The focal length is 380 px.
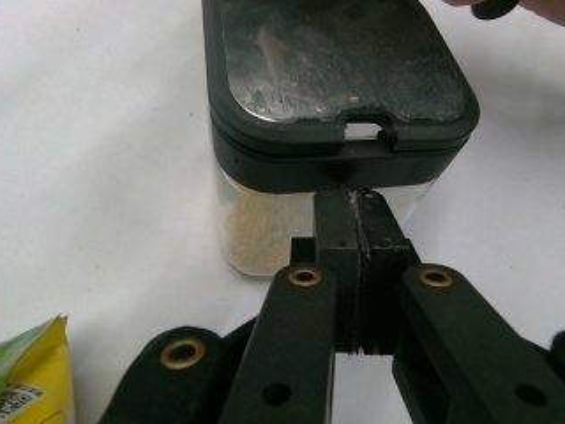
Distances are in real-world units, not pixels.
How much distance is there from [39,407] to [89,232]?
3.01 inches

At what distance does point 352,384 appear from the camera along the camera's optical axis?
143 mm

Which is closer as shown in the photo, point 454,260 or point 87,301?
point 87,301

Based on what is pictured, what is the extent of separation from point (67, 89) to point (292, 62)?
0.491ft

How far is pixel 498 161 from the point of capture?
0.210 metres

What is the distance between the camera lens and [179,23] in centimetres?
23.8

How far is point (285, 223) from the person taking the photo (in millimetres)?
113

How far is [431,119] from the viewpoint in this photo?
0.100m

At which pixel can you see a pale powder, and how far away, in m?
(260, 232), 0.123 m

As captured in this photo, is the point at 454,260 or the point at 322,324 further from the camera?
the point at 454,260

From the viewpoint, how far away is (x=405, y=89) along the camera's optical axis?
10.4 centimetres

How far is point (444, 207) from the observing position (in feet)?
0.623

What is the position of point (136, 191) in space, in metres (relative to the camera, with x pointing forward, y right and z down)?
(0.176, -0.065, -0.009)

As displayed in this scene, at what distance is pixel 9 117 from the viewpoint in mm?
189

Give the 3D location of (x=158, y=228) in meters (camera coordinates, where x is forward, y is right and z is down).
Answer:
(0.168, -0.053, 0.007)

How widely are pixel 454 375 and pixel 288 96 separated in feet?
0.243

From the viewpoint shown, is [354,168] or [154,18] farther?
[154,18]

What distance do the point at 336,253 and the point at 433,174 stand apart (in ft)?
0.158
